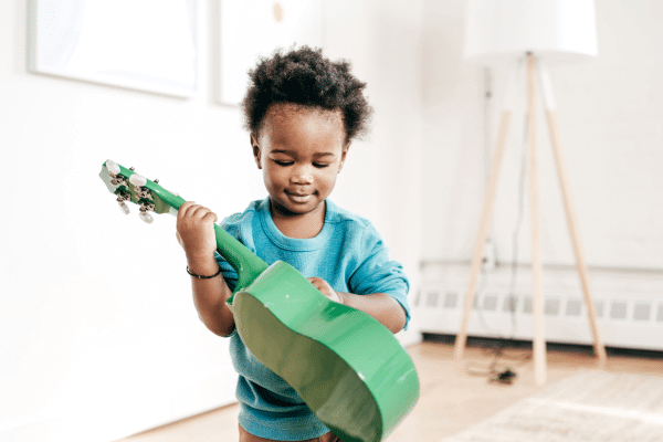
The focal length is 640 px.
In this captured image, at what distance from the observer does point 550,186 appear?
273 cm

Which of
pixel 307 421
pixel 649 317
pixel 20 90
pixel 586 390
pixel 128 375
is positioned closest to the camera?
pixel 307 421

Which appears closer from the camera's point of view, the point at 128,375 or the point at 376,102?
the point at 128,375

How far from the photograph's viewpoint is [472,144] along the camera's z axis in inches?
113

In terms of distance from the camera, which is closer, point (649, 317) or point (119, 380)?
point (119, 380)

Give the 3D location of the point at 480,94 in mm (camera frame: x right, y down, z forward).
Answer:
(665, -566, 2859)

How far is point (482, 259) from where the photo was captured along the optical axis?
9.35 feet

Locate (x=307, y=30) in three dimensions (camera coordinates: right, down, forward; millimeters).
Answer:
(-81, -651, 2182)

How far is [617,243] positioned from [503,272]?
1.56ft

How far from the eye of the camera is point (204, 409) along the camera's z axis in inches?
71.6

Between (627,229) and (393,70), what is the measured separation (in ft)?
3.79

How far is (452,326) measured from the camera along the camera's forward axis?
9.33ft

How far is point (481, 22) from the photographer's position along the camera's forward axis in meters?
2.23

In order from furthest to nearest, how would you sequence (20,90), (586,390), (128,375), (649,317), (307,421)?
(649,317), (586,390), (128,375), (20,90), (307,421)

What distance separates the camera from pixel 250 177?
198cm

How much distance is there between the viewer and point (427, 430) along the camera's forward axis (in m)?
1.67

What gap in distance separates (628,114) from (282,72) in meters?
2.14

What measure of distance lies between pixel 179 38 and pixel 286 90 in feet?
3.32

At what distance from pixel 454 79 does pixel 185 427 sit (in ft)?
6.37

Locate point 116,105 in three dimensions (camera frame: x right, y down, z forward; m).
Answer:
(-0.53, -0.29, 1.59)

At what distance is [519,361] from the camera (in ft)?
8.18

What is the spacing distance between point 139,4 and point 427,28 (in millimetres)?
1674
